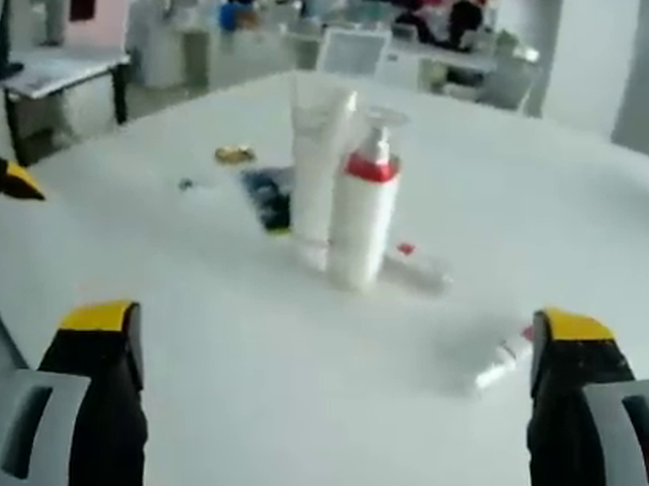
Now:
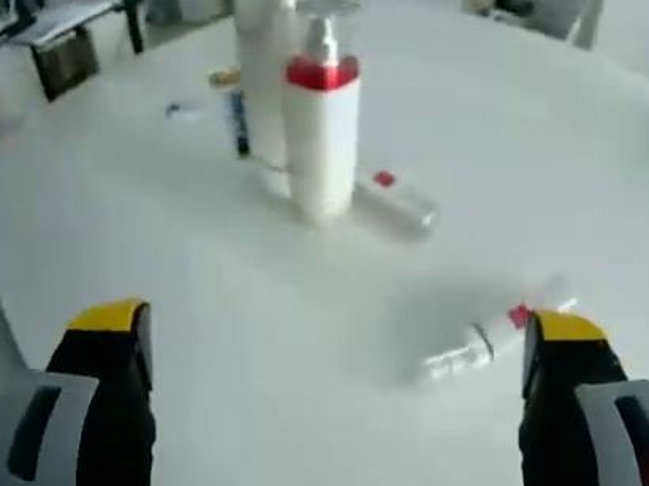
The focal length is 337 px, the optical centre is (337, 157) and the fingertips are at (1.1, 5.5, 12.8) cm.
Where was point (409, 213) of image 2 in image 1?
[431, 273]
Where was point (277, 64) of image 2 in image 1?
[334, 158]
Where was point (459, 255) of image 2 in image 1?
[473, 301]
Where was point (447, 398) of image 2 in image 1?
[489, 401]
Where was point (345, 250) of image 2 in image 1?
[381, 306]
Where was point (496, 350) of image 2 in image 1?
[518, 357]
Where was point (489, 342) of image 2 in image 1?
[514, 354]
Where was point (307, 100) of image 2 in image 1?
[363, 189]
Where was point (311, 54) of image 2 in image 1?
[366, 153]
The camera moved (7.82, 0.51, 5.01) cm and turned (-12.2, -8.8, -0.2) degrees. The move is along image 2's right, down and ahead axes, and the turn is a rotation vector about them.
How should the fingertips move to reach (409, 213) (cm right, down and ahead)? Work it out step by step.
In image 1: (431, 273)
Lens distortion: too large to triangulate
Depth ≈ 24.6 cm
Right of the camera ≈ 5.4 cm
Down from the camera ≈ 4.2 cm
From the fingertips = (right, down, depth) - fingertips = (5.4, 4.2, 24.6) - (1.1, 5.5, 12.8) = (4.3, -1.3, 11.8) cm
Would closing now pinch that exact spot? no
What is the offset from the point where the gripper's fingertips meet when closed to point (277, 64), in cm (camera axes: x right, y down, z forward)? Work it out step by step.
In image 1: (334, 158)
Lens distortion: small
With the camera's turn undone = (334, 158) rotated by (12.2, 8.8, 0.2) degrees = (387, 85)
Parallax in x = 387 - 277 = 110 px
Pixels from centre = 387 - 337 = 50 px
Depth = (focal length · move right - pixels from centre · move ahead) / parallax = (337 · 7.82 - 50 · 5.01) / 110 = (2635.34 - 250.5) / 110 = 2384.84 / 110 = 21.7 cm
Right of the camera ≈ -4.0 cm
Down from the camera ≈ -6.3 cm
From the fingertips = (right, down, depth) - fingertips = (-4.0, -6.3, 21.7) - (1.1, 5.5, 12.8) = (-5.1, -11.8, 8.9) cm
Would closing now pinch that exact spot? no
